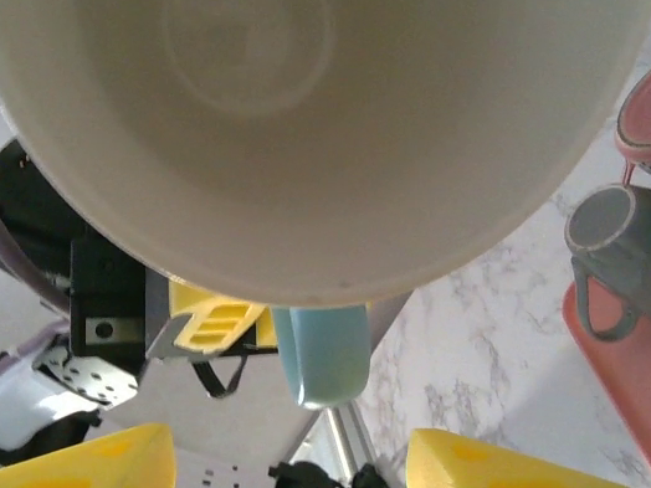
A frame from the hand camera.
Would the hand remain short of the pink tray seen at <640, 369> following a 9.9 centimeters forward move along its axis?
yes

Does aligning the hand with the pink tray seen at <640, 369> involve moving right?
yes

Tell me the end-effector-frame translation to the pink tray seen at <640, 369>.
right 26.0 centimeters, down 15.2 centimeters and forward 22.8 centimeters

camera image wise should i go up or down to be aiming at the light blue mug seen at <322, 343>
up

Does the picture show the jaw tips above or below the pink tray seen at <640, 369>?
below

